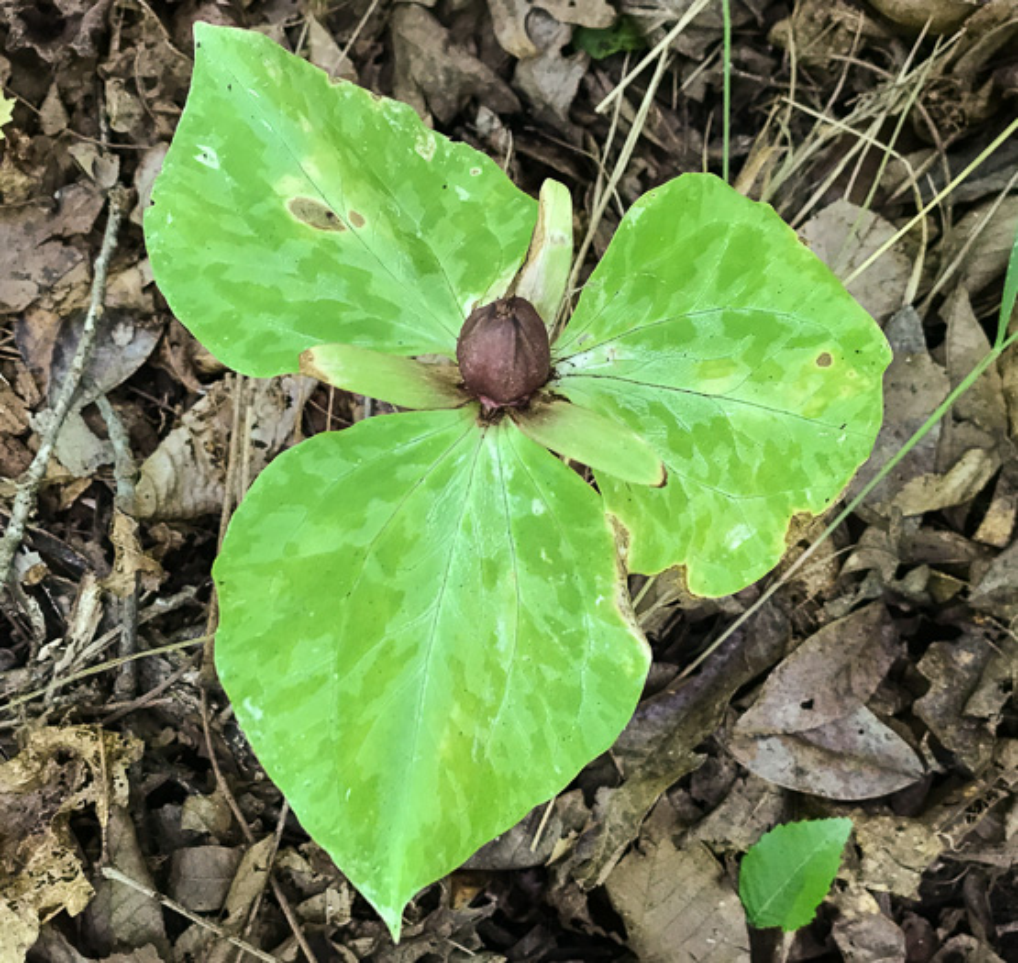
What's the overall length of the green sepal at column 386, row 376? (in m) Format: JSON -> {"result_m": 0.032}
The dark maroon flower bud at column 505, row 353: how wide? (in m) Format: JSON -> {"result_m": 0.017}
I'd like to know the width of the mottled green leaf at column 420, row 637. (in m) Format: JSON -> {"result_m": 0.080}
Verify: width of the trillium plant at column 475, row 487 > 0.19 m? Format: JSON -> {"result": false}
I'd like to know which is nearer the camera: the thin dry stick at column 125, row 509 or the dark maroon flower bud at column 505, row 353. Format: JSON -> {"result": "dark maroon flower bud"}
